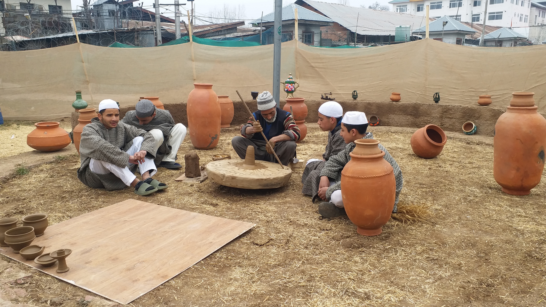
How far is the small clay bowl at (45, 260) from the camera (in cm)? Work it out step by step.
Opposite edges: (36, 263), (55, 258)
Real size ≈ 12.0 cm
Apparent size = sqrt((55 - 36)^2 + (263 - 258)^2) = 20 px
Focal length ≈ 390 px
Distance from the camera = focal length * real size / apparent size = 390 * 12.0 / 20 = 234.0 cm
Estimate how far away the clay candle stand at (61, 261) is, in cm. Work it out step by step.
Opposite edges: (60, 249), (60, 272)
Real size ≈ 14.4 cm
Apparent size = 272 - 249 = 23 px
Distance from the camera = focal length * real size / apparent size = 390 * 14.4 / 23 = 244.2 cm
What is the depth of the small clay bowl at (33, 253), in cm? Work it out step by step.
Opposite edges: (19, 252), (44, 248)
Real size ≈ 16.7 cm
Apparent size = sqrt((44 - 19)^2 + (252 - 248)^2) = 25 px
Distance from the camera = focal length * real size / apparent size = 390 * 16.7 / 25 = 260.5 cm
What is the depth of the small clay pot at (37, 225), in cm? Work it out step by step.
Opposite edges: (22, 224), (48, 224)
Real size ≈ 18.1 cm
Apparent size = 48 - 22 = 26 px
Distance from the camera = focal length * real size / apparent size = 390 * 18.1 / 26 = 271.5 cm
